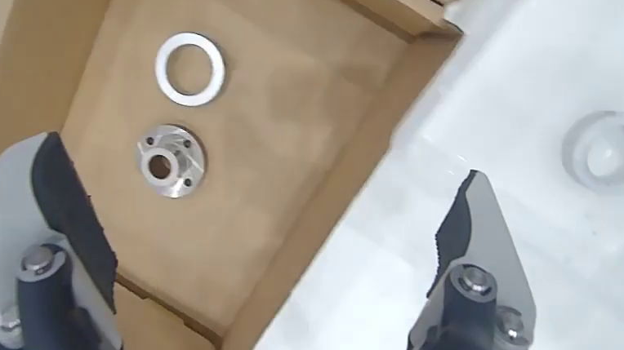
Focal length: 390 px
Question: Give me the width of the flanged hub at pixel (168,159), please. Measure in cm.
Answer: About 4.7 cm, judging by the image.

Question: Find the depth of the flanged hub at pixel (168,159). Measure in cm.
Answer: Around 27.9 cm.

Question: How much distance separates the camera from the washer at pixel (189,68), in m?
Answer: Looks like 0.279 m.

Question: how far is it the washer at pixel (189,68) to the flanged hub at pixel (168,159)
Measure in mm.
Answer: Looks like 66 mm.

